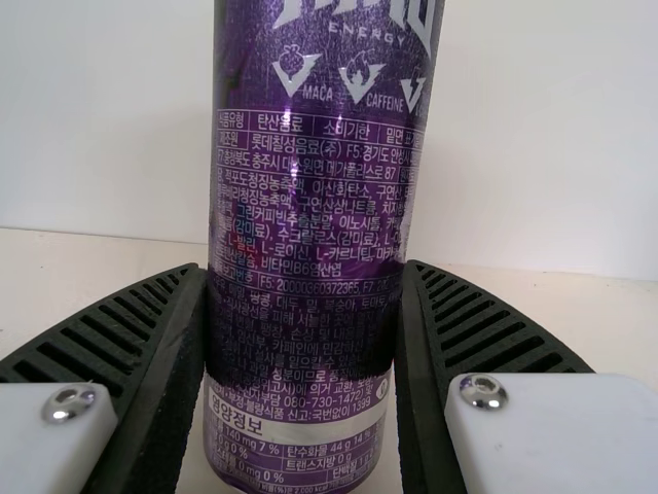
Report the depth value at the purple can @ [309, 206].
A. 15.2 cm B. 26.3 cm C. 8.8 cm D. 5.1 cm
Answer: C
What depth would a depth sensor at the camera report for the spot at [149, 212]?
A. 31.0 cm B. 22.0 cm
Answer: B
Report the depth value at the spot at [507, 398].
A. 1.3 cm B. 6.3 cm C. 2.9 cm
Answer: B
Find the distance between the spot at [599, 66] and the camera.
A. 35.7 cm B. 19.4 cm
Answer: B
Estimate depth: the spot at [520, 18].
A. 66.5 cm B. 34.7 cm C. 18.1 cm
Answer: C
